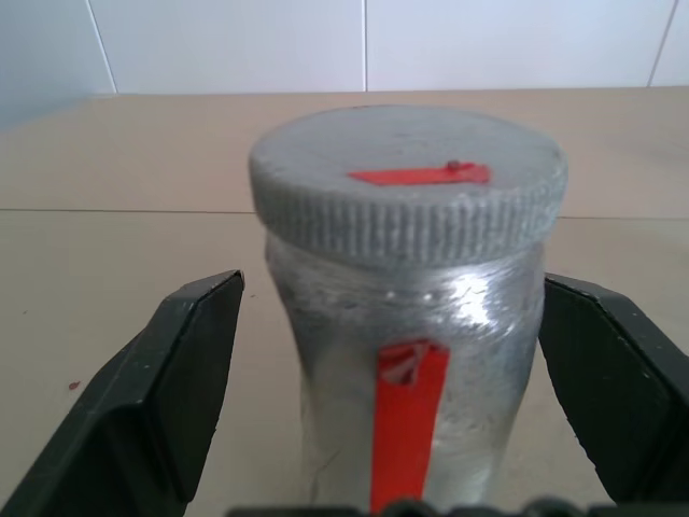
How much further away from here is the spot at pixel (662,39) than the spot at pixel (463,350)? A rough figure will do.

20 inches

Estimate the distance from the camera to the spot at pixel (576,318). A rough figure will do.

3 inches

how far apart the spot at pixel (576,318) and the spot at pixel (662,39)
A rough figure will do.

28 inches

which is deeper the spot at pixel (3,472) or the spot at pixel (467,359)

the spot at pixel (3,472)

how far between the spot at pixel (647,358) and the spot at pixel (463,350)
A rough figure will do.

1 inch

